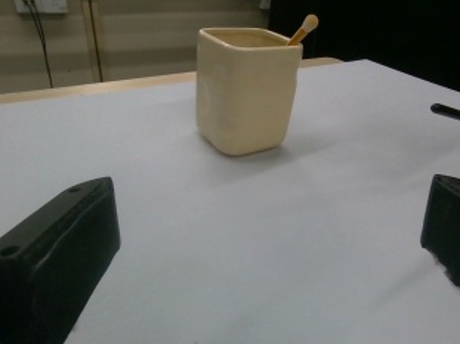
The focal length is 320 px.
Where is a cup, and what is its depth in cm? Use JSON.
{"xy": [247, 62], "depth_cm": 26.9}
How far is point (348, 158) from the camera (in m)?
0.350
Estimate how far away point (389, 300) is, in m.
0.204
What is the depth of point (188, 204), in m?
0.264
